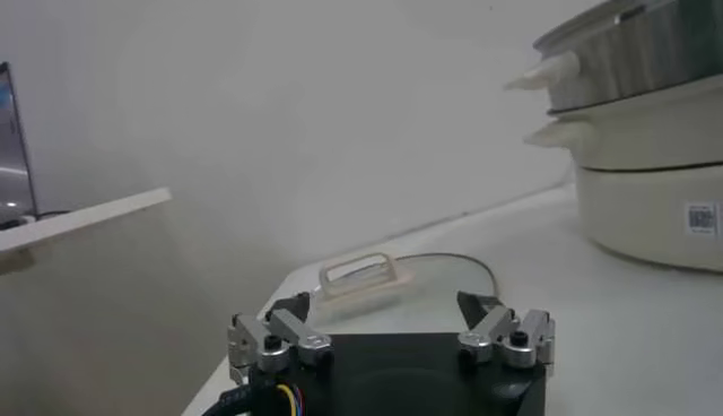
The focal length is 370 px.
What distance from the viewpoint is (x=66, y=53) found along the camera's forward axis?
0.690m

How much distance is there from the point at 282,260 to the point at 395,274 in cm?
38.1

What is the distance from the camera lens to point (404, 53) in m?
0.639

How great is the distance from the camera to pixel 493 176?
672 millimetres

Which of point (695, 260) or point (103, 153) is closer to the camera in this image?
point (695, 260)

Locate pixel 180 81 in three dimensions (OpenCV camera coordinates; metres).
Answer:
(-0.335, -0.244, 0.684)

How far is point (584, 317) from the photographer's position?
288 millimetres

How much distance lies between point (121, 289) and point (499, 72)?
87.1cm

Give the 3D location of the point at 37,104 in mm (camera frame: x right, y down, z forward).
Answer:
(-630, -213, 718)

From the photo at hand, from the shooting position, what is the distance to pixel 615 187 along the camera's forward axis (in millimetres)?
316

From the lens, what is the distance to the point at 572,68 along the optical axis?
307mm

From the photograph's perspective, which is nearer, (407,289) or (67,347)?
(407,289)

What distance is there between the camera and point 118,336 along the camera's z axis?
0.827 meters

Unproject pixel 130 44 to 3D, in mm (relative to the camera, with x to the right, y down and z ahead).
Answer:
(-423, -310, 675)

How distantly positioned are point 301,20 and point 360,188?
30.9 cm

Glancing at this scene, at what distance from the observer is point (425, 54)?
2.088 ft

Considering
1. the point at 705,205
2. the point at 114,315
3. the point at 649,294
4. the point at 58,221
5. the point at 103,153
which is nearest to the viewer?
the point at 705,205

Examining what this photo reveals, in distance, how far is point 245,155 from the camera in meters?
0.705

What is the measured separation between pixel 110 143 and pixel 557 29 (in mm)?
776

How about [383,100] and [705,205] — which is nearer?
[705,205]

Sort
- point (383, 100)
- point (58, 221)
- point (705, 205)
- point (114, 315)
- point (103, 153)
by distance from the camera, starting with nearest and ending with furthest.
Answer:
point (705, 205) → point (58, 221) → point (383, 100) → point (103, 153) → point (114, 315)

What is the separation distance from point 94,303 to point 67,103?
42.2 centimetres

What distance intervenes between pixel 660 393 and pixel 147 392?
3.219 feet
